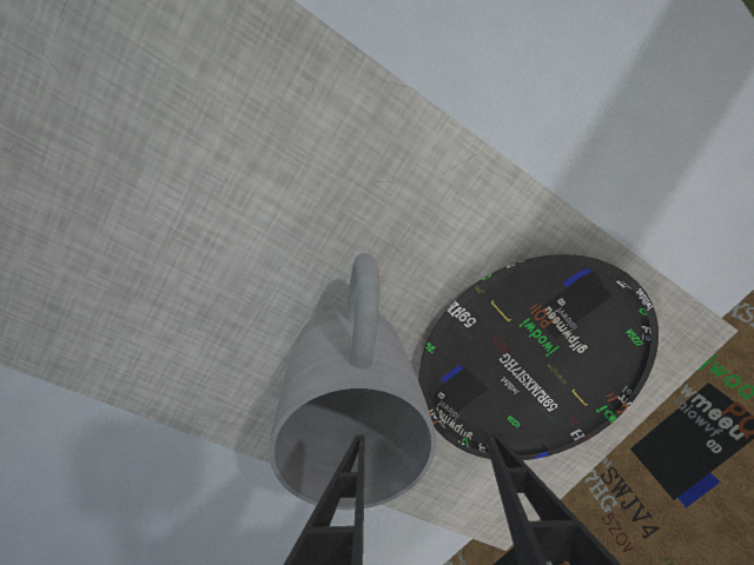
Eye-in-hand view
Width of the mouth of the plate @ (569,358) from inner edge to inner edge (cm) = 14.3 cm
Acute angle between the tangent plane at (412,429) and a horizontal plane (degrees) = 88 deg
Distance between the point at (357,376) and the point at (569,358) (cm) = 16.5 cm
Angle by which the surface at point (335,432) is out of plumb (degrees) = 4 deg
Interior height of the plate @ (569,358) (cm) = 0.9 cm
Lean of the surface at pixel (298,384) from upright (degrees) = 2 deg
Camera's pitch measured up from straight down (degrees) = 24 deg
